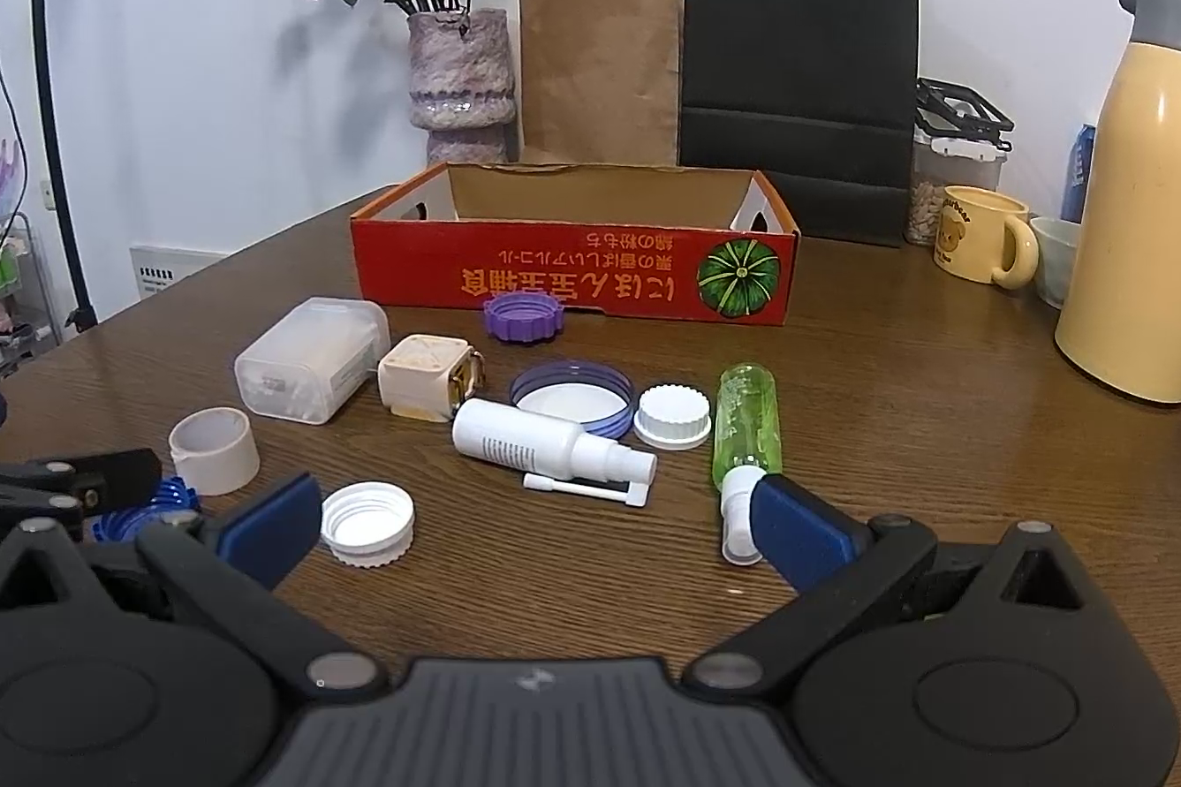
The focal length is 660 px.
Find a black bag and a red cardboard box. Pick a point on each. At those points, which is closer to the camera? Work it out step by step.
Black bag: pixel (798, 30), depth: about 59.6 cm
Red cardboard box: pixel (607, 238), depth: about 45.1 cm
Compare the depths: 45.1 < 59.6
Answer: red cardboard box
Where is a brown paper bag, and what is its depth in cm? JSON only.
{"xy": [597, 50], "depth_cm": 72.9}
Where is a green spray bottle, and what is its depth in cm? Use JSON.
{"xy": [749, 425], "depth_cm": 29.3}
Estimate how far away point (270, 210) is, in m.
1.09
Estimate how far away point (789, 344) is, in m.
0.43
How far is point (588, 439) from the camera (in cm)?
29.6
